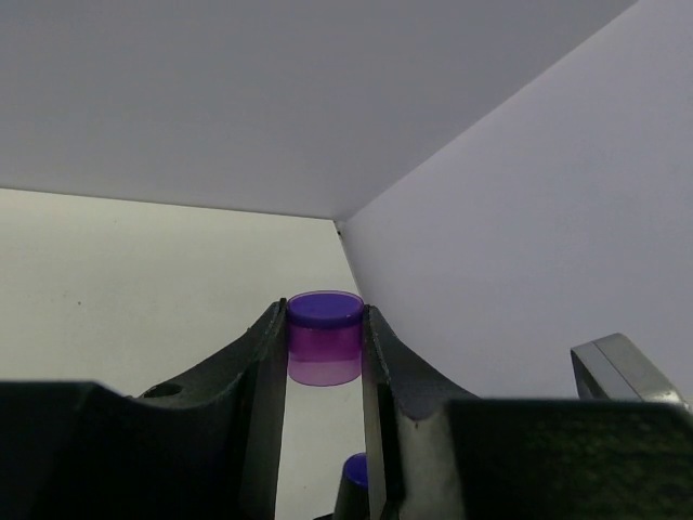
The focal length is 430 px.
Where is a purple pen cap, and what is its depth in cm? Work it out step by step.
Location: (323, 319)
Edges: (325, 291), (325, 385)
Span in the image = 385 - 291 = 94 px
Actual span ≈ 3.1 cm
Depth = focal length × actual span / span in the image = 430 × 3.1 / 94 = 14.2 cm
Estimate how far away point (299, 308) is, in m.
0.139
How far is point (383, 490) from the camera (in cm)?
7.0
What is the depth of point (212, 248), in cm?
69.2
